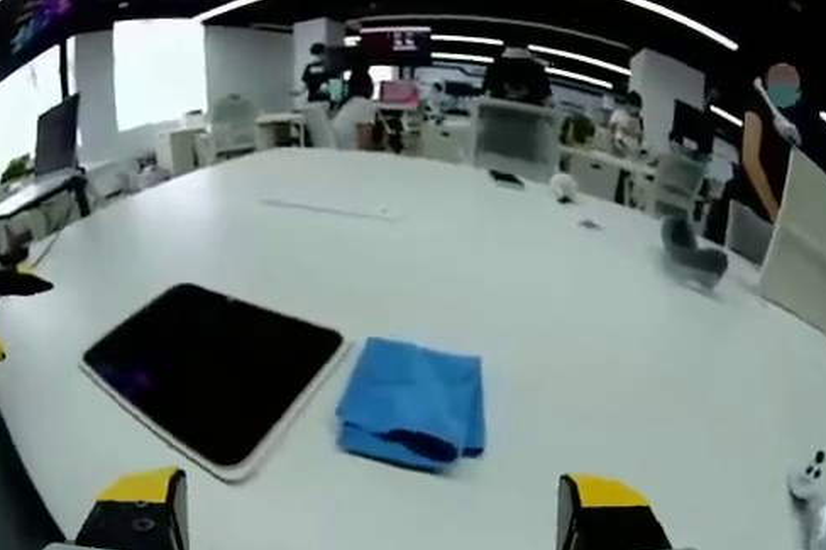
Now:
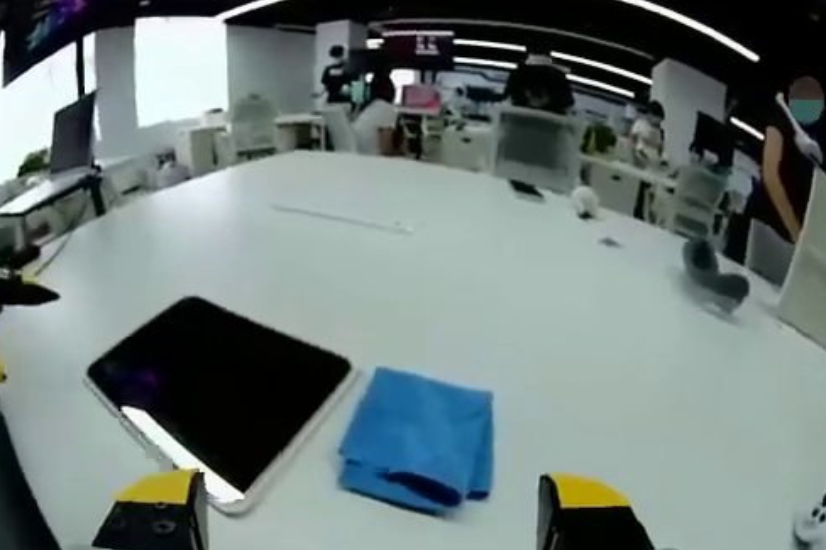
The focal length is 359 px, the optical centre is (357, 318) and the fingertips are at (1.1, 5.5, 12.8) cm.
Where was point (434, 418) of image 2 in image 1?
[426, 382]
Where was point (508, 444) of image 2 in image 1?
[500, 408]
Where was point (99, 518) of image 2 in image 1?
[83, 514]
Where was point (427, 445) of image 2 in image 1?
[421, 407]
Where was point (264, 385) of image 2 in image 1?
[259, 359]
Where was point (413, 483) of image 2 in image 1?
[411, 441]
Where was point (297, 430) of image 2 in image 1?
[293, 398]
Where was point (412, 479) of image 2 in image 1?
[409, 437]
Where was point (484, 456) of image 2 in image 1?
[476, 415]
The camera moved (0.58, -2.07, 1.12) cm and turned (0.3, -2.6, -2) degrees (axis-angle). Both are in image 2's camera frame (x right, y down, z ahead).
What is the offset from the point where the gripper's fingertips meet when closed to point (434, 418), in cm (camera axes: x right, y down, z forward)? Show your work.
Same point in image 1: (426, 382)
Lens distortion: too large to triangulate
Depth by eye ≈ 23.8 cm
Right of the camera ≈ 5.3 cm
Down from the camera ≈ 6.9 cm
Offset = (right, down, depth) − fingertips = (5.3, 6.9, 23.8) − (1.1, 5.5, 12.8) = (4.2, 1.4, 11.0) cm
Would the fingertips close on that exact spot? no
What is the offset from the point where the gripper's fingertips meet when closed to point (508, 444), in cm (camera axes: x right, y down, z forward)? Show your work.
Same point in image 1: (500, 408)
Lens distortion: too large to triangulate
Depth by eye ≈ 23.4 cm
Right of the camera ≈ 11.0 cm
Down from the camera ≈ 9.2 cm
Offset = (right, down, depth) − fingertips = (11.0, 9.2, 23.4) − (1.1, 5.5, 12.8) = (9.9, 3.7, 10.6) cm
Would the fingertips close on that exact spot? no
